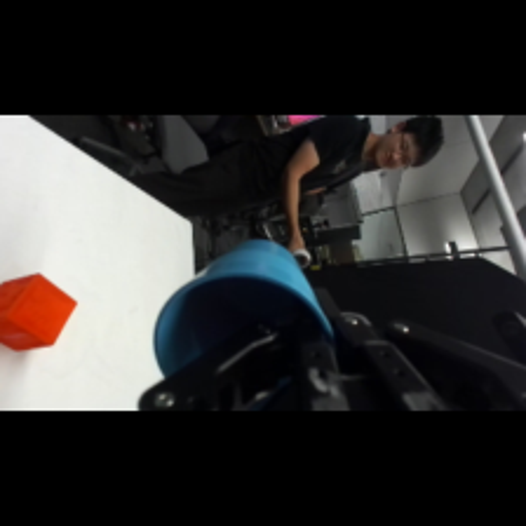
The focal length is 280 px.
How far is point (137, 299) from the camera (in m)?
0.49
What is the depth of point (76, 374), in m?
0.36
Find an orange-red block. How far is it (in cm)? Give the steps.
Pixel: (34, 311)
Edge pixels: (38, 275), (38, 346)
Apparent size = 346 - 275 = 71 px
True size ~ 7.2 cm
Depth = focal length * true size / apparent size = 280 * 7.2 / 71 = 28.4 cm
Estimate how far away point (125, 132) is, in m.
1.51
